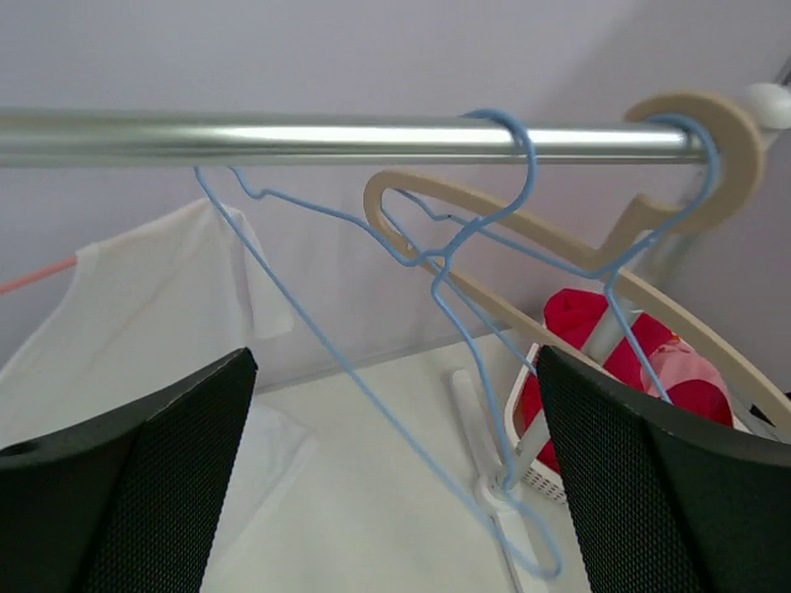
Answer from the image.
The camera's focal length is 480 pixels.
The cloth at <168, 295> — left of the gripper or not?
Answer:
Yes
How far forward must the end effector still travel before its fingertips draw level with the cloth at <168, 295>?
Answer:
16.4 centimetres
